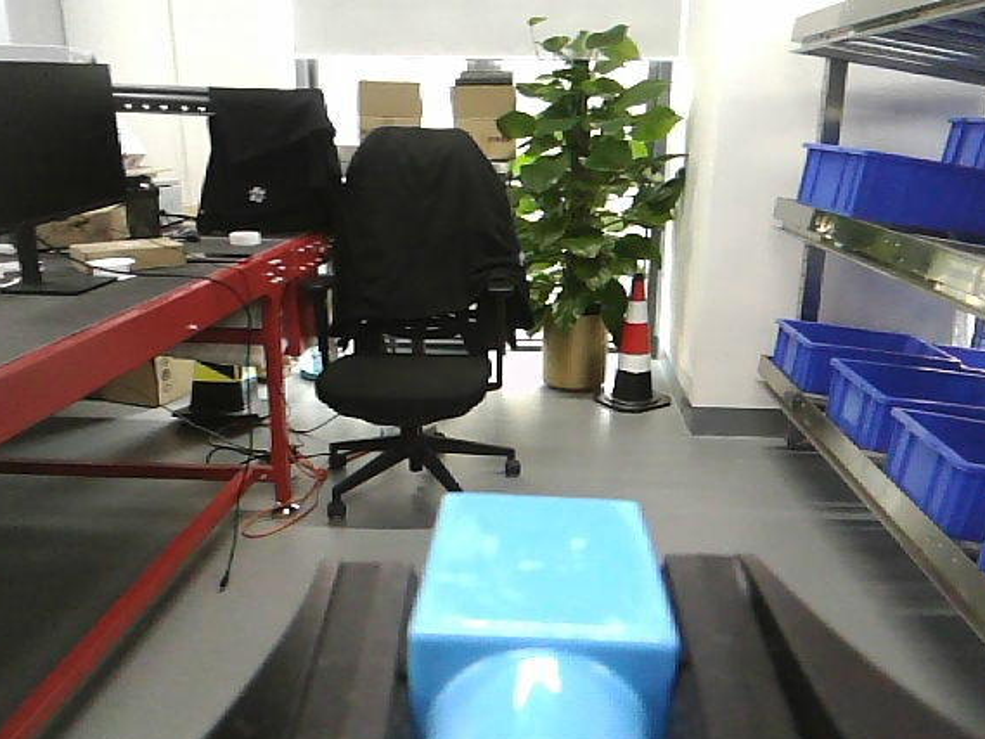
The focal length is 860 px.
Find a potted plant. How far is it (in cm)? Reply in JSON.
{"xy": [594, 191], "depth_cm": 331.4}
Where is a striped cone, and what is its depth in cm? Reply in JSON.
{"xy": [632, 393], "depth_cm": 340.3}
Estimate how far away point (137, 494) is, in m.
2.54
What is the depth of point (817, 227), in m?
2.44
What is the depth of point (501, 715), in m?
0.08
